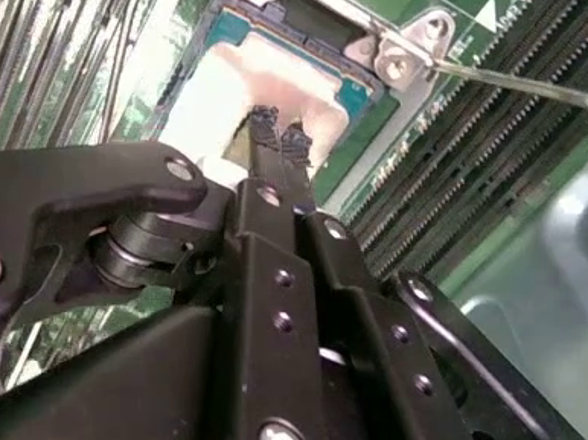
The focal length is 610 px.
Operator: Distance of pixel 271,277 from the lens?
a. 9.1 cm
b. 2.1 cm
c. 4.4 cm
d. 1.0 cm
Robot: a
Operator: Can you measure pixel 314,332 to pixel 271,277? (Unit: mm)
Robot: 11 mm
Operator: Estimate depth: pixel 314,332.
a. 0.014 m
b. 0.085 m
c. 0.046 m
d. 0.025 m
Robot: b
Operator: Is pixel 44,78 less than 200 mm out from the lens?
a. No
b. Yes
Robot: b
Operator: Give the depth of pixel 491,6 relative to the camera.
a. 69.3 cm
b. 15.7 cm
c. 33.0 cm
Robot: b
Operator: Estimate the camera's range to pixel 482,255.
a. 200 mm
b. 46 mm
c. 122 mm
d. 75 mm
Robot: a
